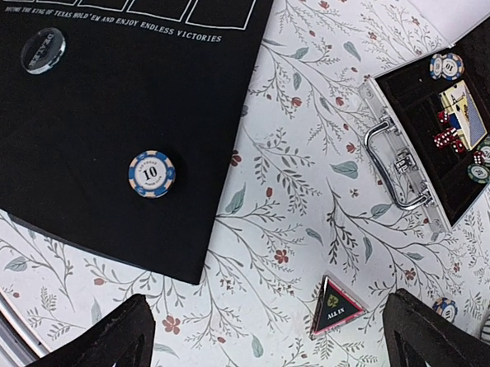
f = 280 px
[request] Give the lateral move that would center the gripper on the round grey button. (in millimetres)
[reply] It comes to 253 mm left.
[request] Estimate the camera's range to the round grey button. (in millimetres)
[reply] Its depth is about 233 mm.
